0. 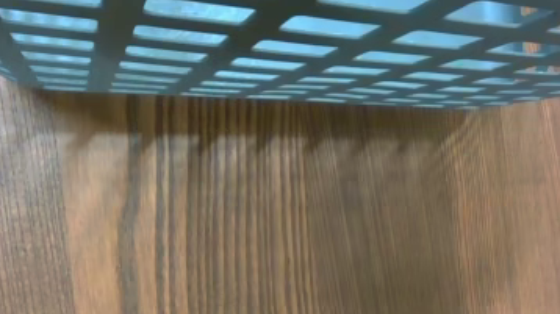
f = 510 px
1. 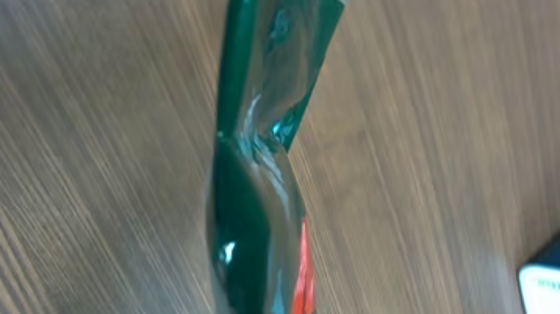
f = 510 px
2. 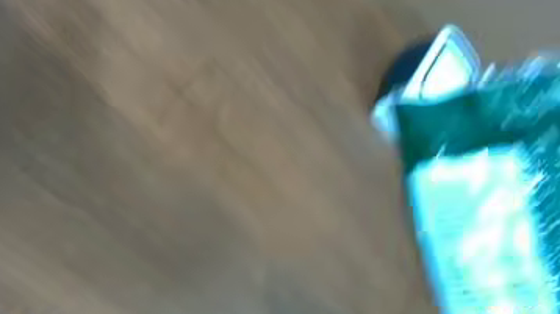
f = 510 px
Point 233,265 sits 44 centimetres from the camera.
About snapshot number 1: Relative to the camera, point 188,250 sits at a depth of 29 centimetres.
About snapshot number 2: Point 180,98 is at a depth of 44 centimetres.
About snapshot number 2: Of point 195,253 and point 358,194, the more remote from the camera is point 358,194.
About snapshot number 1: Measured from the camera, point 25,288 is 24 centimetres away.
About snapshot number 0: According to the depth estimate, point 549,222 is 42 centimetres from the camera.
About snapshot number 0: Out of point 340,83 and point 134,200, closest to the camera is point 340,83.
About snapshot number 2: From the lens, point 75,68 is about 38 centimetres away.
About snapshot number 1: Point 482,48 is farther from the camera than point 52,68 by 17 centimetres.
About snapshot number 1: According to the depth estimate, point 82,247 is 26 centimetres from the camera.
